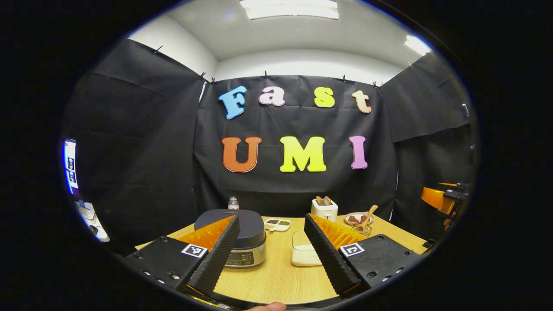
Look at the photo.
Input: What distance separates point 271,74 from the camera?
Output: 43.2 in
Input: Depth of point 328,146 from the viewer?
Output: 39.5 in
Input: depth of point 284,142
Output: 40.4 in
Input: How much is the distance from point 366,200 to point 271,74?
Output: 61.0 in
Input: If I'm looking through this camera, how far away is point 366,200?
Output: 36.4 in
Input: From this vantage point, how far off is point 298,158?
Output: 39.7 in
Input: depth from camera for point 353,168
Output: 37.2 in
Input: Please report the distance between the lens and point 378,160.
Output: 36.7 in
